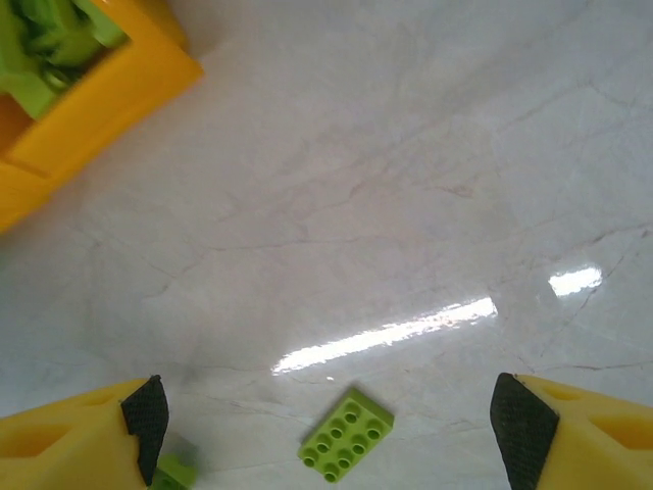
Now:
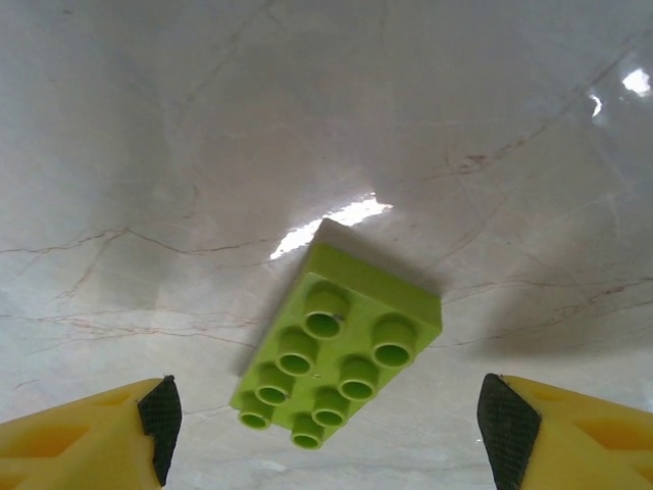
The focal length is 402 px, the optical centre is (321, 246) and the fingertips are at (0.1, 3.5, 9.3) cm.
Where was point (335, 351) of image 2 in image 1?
[352, 431]
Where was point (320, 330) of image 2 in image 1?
[349, 420]
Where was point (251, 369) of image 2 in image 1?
[314, 437]
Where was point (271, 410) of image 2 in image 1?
[318, 458]
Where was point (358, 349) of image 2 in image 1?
[361, 432]
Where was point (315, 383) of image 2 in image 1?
[340, 447]
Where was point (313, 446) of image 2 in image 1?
[333, 481]
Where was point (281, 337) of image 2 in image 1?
[332, 422]
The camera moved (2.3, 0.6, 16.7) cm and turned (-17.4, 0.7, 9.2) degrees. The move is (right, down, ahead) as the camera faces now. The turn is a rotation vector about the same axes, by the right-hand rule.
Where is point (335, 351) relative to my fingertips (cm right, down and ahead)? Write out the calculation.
Same point in image 1: (352, 431)
Lens distortion: small
With the camera's turn undone = (352, 431) rotated by (17.4, -0.7, -9.2) degrees = (362, 292)
Parallax in y = 292 - 351 = -59 px
Pixels from centre = 292 - 246 = 46 px
Depth = (focal length · move down - pixels from centre · move ahead) / parallax = (402 · 0.6 - 46 · 16.7) / (-59) = (241.2 - 768.2) / (-59) = -527 / (-59) = 8.9 cm
Right of the camera = (x - centre x) · depth / focal length = (335 - 321) · 8.9 / 402 = 0.3 cm
Down from the camera = (y - centre y) · depth / focal length = (351 - 246) · 8.9 / 402 = 2.3 cm
Offset = (right, down, depth) - fingertips = (0.3, 2.3, 8.9) - (0.1, 3.5, 9.3) = (0.2, -1.2, -0.4) cm
If I closed now, would that point be between the fingertips? maybe
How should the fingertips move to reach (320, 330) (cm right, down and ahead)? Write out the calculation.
Same point in image 1: (349, 420)
Lens distortion: small
With the camera's turn undone = (349, 420) rotated by (17.4, -0.7, -9.2) degrees = (358, 283)
Parallax in y = 283 - 330 = -47 px
Pixels from centre = 283 - 246 = 37 px
Depth = (focal length · move down - pixels from centre · move ahead) / parallax = (402 · 0.6 - 37 · 16.7) / (-47) = (241.2 - 617.9) / (-47) = -376.7 / (-47) = 8.0 cm
Right of the camera = (x - centre x) · depth / focal length = (320 - 321) · 8.0 / 402 = 0.0 cm
Down from the camera = (y - centre y) · depth / focal length = (330 - 246) · 8.0 / 402 = 1.7 cm
Offset = (right, down, depth) - fingertips = (0.0, 1.7, 8.0) - (0.1, 3.5, 9.3) = (-0.1, -1.8, -1.3) cm
If I closed now, would that point be between the fingertips? no
